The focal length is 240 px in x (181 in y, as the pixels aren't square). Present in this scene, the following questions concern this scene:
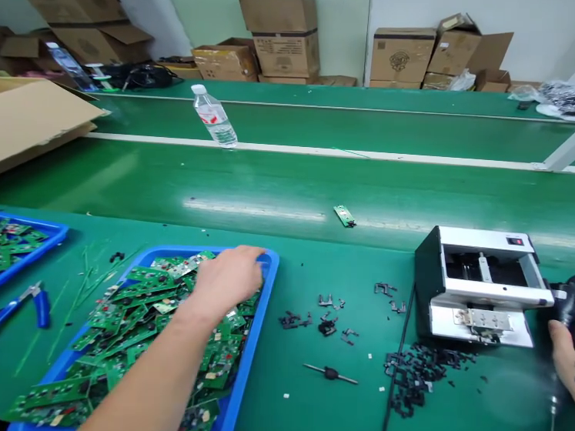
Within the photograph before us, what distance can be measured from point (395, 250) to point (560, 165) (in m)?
0.636

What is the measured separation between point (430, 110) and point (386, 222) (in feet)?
3.078

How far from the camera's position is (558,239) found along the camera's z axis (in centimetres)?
42.4

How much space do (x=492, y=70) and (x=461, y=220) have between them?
283.1cm

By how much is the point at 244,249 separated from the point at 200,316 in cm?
13.5

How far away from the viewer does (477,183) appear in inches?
22.24

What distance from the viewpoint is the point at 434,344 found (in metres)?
0.341

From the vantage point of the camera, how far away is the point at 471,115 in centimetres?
92.4

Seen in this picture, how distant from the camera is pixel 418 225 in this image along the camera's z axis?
1.655 feet

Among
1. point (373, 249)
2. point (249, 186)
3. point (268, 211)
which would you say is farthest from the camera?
point (249, 186)

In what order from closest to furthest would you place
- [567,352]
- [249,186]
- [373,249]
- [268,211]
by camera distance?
1. [567,352]
2. [373,249]
3. [268,211]
4. [249,186]

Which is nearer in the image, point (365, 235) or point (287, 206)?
point (365, 235)

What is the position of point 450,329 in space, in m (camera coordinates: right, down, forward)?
(0.214, 0.203, 0.286)

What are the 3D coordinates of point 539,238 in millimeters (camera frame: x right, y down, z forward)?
(558, 70, 435)

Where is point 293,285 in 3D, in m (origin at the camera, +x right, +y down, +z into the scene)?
(0.014, 0.171, 0.455)

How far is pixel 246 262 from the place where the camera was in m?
0.367

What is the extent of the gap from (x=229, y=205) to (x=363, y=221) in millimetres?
335

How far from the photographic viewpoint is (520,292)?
0.240 metres

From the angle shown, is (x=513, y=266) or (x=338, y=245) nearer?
(x=513, y=266)

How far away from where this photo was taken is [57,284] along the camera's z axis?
56.9 centimetres

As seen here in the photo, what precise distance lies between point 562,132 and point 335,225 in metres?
1.283

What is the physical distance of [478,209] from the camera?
1.678 feet

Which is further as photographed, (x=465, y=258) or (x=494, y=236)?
(x=465, y=258)
